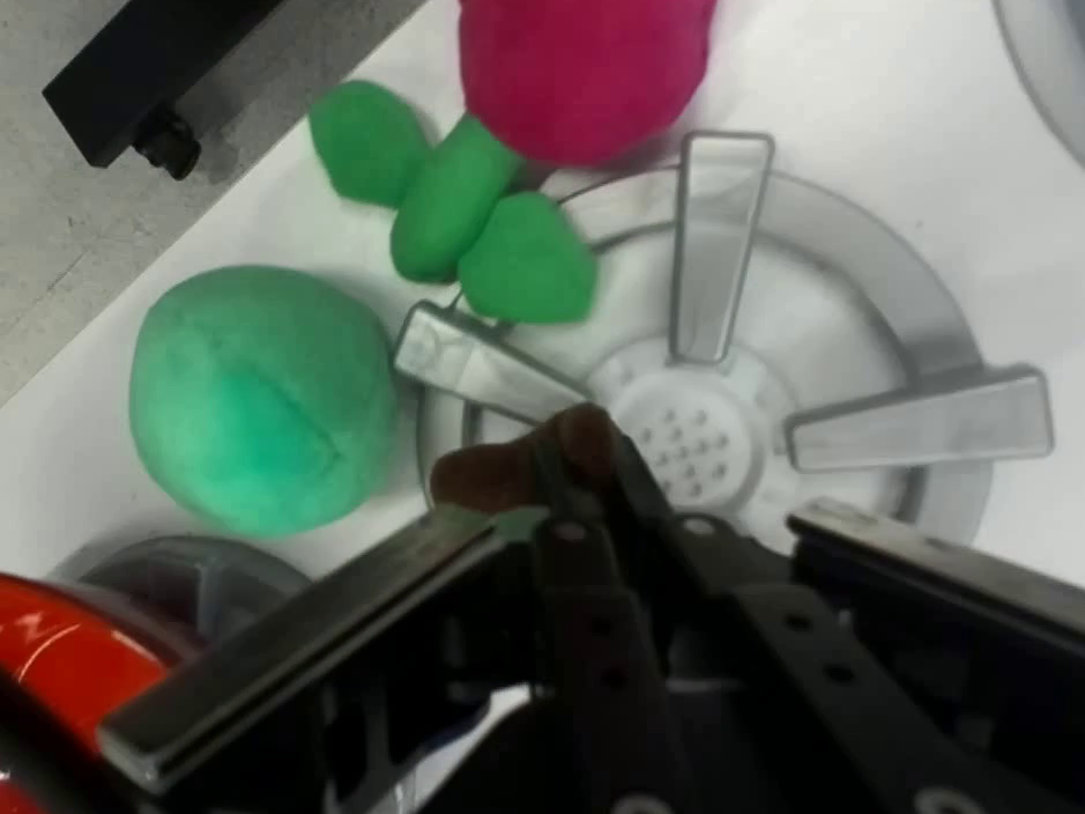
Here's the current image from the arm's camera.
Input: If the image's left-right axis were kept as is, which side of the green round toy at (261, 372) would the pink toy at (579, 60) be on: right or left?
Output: Right
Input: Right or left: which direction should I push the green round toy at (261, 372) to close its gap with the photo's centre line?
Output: Right
